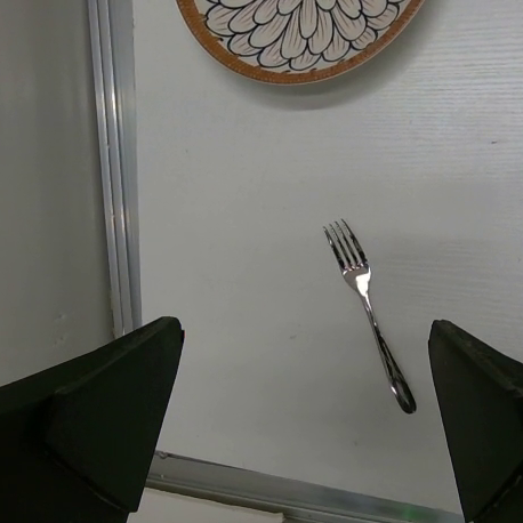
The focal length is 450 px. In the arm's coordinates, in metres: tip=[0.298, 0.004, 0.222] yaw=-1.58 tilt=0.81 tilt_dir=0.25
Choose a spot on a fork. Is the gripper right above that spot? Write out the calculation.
Fork: at (352, 259)
Where the gripper would land: (386, 271)
Error right in the picture ≈ -0.027 m
Error up in the picture ≈ 0.009 m
Picture right, in the arm's axes = (cos(yaw), sin(yaw)) = (cos(-1.58), sin(-1.58)) = (-0.009, -1.000)
Picture up, in the arm's axes = (-sin(yaw), cos(yaw)) = (1.000, -0.009)
Move = error right · picture right + error up · picture up = -0.027 · (-0.009, -1.000) + 0.009 · (1.000, -0.009) = (0.009, 0.027) m
Goal = tip + move = (0.298, 0.004) + (0.009, 0.027) = (0.307, 0.031) m
Distance to move = √(0.009² + 0.027²) = 0.028 m
Lined up (within 0.02 m)? 0.028 ≥ 0.02, so no
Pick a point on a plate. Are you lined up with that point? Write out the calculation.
Plate: at (271, 40)
Where the gripper would land: (386, 271)
Error right in the picture ≈ -0.090 m
Error up in the picture ≈ 0.179 m
Picture right, in the arm's axes = (cos(yaw), sin(yaw)) = (cos(-1.58), sin(-1.58)) = (-0.009, -1.000)
Picture up, in the arm's axes = (-sin(yaw), cos(yaw)) = (1.000, -0.009)
Move = error right · picture right + error up · picture up = -0.090 · (-0.009, -1.000) + 0.179 · (1.000, -0.009) = (0.180, 0.088) m
Goal = tip + move = (0.298, 0.004) + (0.180, 0.088) = (0.478, 0.092) m
Distance to move = √(0.180² + 0.088²) = 0.200 m
Lined up (within 0.02 m)? 0.200 ≥ 0.02, so no
